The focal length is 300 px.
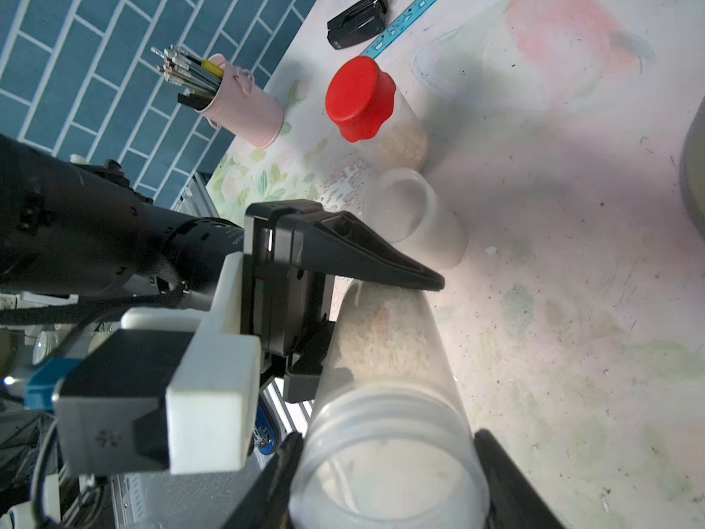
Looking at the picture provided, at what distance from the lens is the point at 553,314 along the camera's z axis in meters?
0.268

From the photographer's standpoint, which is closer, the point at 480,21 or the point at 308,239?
the point at 308,239

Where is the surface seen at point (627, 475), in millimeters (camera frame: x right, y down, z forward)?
(226, 162, 217)

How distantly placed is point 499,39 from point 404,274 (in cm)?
36.7

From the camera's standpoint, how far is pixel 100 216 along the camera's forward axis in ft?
0.524

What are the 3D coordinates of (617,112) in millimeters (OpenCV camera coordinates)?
(256, -137, 267)

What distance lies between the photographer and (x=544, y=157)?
299 mm

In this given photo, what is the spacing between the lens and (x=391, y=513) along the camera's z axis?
6.8 centimetres

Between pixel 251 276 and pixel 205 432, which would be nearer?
pixel 205 432

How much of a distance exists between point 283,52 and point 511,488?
0.790m

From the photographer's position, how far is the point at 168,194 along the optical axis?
29.25 inches

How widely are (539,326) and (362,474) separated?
0.272 meters

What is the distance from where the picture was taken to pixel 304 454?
78mm

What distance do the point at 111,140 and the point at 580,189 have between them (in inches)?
31.03

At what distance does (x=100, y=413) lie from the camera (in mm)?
87

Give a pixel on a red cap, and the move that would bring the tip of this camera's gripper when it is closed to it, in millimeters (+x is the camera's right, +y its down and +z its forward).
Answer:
(360,101), offset (-1, -198, 196)

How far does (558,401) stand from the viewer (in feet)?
0.831

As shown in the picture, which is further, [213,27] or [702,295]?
[213,27]
